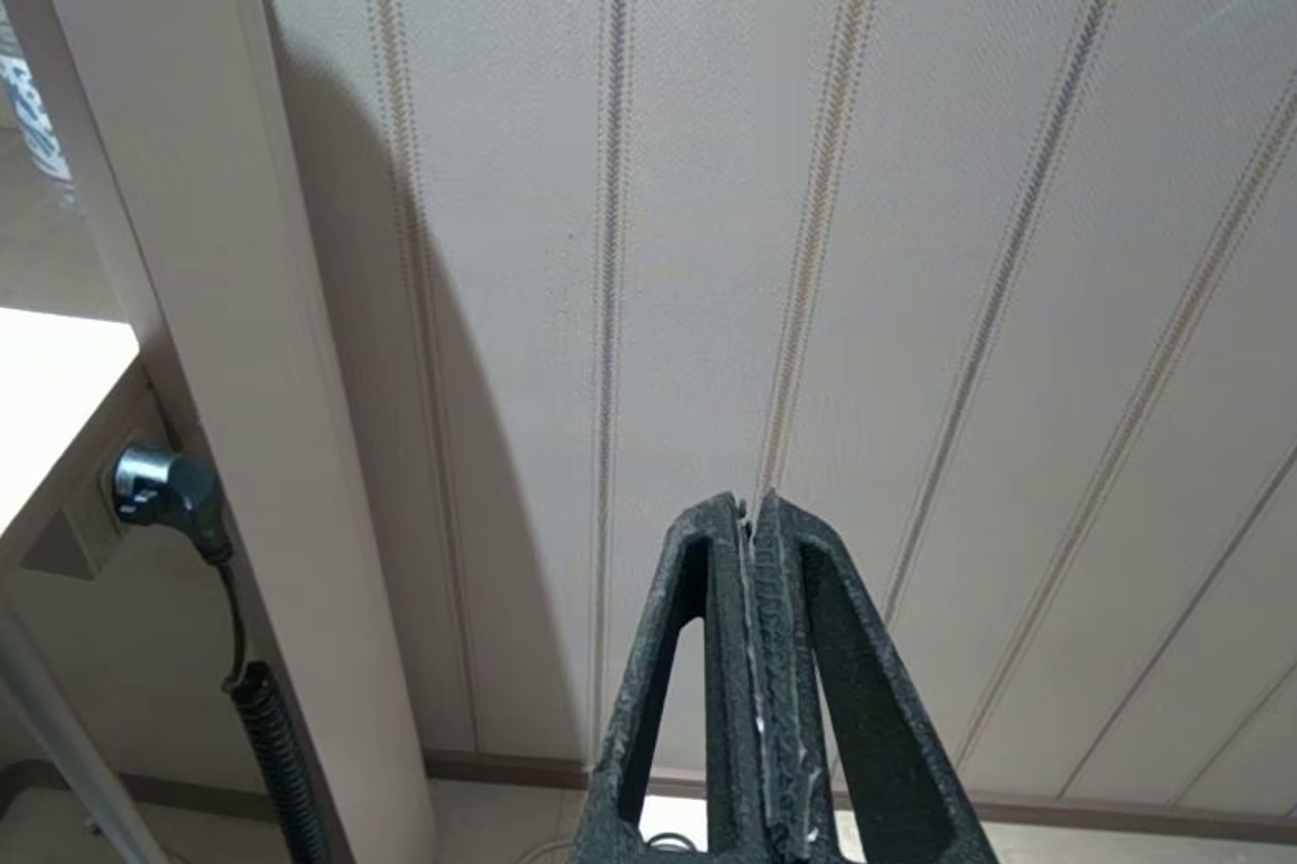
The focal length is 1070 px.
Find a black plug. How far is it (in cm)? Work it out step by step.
Location: (170, 497)
Opposite edges: (115, 469), (223, 522)
Apparent size = sqrt((223 - 115)**2 + (522 - 469)**2) = 120 px
Actual size ~ 4.7 cm
Depth = focal length * actual size / apparent size = 1070 * 4.7 / 120 = 41.9 cm
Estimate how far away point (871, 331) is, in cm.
61.6
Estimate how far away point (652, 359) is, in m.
0.657
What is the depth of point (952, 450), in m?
0.677
